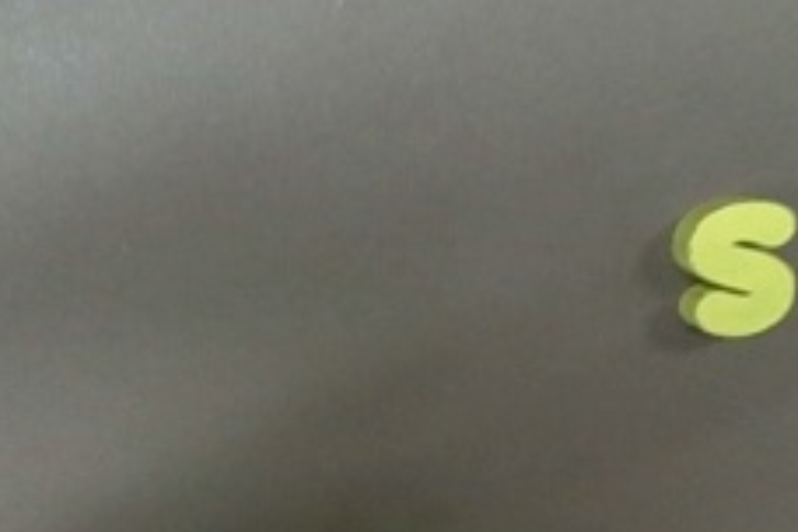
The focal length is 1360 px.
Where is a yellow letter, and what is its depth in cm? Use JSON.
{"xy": [726, 239], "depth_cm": 24.3}
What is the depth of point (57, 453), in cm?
24.7
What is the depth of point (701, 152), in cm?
24.4
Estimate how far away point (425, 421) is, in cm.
25.1
